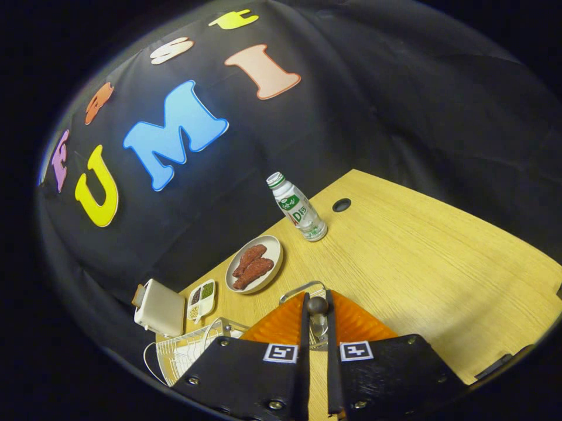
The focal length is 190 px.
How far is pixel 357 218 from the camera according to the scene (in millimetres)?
430

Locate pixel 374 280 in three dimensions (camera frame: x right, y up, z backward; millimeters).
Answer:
(149, -132, -266)

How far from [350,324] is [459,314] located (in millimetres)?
197

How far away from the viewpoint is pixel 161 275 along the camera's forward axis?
0.666 metres

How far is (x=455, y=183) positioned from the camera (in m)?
0.475

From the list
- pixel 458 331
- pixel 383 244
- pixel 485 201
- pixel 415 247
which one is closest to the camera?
pixel 458 331

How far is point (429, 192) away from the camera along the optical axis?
0.611 m

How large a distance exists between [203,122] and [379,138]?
651 millimetres

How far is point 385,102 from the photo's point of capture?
0.507 meters

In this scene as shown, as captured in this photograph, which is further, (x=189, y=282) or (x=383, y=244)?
(x=189, y=282)

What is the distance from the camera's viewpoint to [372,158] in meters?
0.672

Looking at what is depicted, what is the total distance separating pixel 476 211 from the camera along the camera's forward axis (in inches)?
16.89

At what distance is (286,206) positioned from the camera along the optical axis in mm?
402

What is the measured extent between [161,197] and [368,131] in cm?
80.9

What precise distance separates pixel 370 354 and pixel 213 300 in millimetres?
536

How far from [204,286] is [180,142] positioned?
1.804 feet

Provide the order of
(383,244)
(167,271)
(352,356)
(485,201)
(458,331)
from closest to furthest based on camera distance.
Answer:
(352,356) < (458,331) < (383,244) < (485,201) < (167,271)

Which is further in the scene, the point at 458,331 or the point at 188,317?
the point at 188,317

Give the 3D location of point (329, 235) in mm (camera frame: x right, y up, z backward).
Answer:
(114, -68, -441)

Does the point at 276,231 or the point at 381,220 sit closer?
the point at 381,220

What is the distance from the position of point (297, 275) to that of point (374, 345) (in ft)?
1.131

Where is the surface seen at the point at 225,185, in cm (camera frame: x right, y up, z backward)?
(-18.7, 9.7, -62.0)

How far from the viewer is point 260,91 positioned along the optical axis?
1.706 ft
